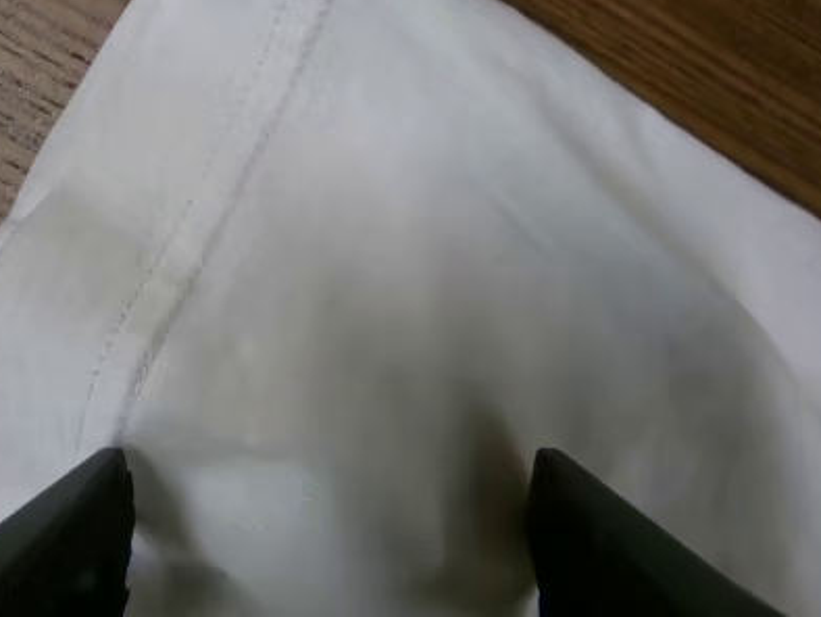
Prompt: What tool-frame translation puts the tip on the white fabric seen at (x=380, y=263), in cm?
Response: 0.8 cm to the right; 2.1 cm up; 2.6 cm forward

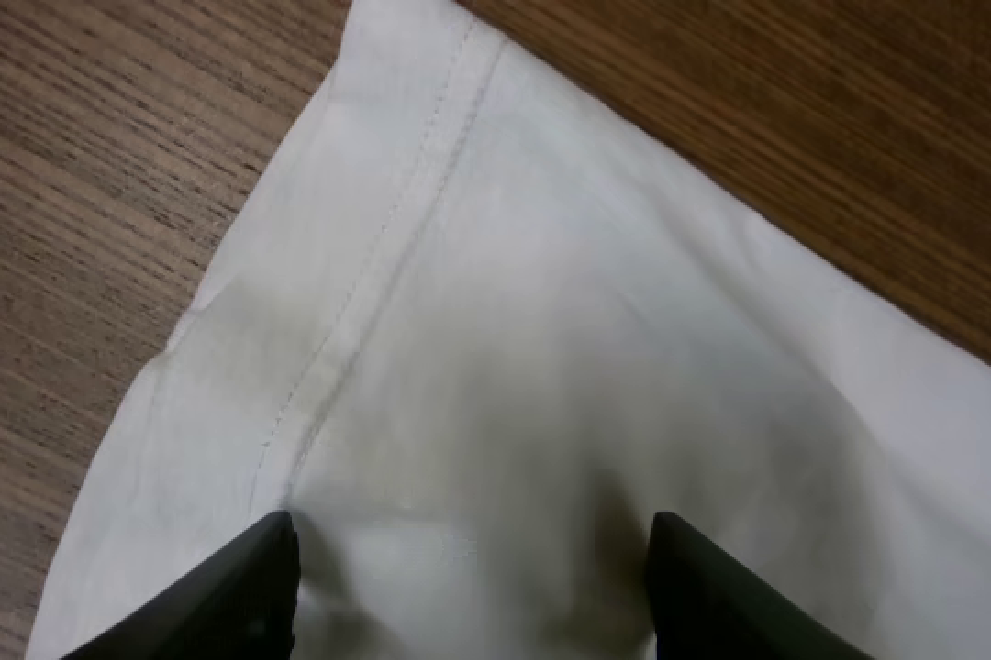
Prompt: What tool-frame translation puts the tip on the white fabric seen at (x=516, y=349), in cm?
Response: 0.8 cm to the right; 2.1 cm up; 2.7 cm forward

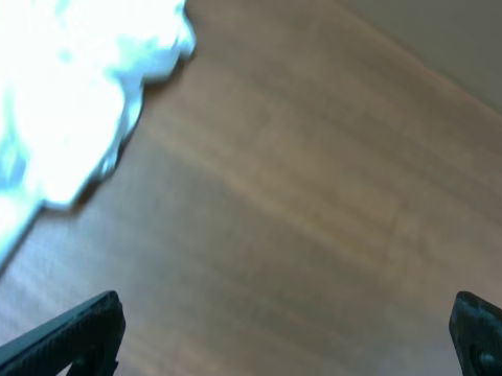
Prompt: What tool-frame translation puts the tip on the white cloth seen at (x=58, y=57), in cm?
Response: 16.9 cm to the left; 5.0 cm up; 19.1 cm forward

